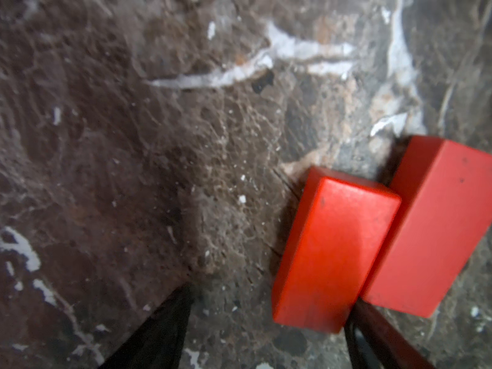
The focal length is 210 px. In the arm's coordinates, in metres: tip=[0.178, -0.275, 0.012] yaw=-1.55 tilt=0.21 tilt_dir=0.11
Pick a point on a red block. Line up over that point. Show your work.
Red block: at (454, 183)
Going straight down, the gripper lands at: (264, 294)
Offset right in the image ≈ 0.061 m
Offset up in the image ≈ 0.055 m
Image right, in the arm's axes = (cos(yaw), sin(yaw)) = (cos(-1.55), sin(-1.55)) = (0.021, -1.000)
Image up, in the arm's axes = (-sin(yaw), cos(yaw)) = (1.000, 0.021)
Move = offset right × image right + offset up × image up = 0.061 × (0.021, -1.000) + 0.055 × (1.000, 0.021) = (0.056, -0.060) m
Target = tip + move = (0.178, -0.275) + (0.056, -0.060) = (0.234, -0.335) m
Length of the move = √(0.056² + (-0.060)²) = 0.082 m
Lined up before the move (within 0.02 m)? 0.082 ≥ 0.02, so no
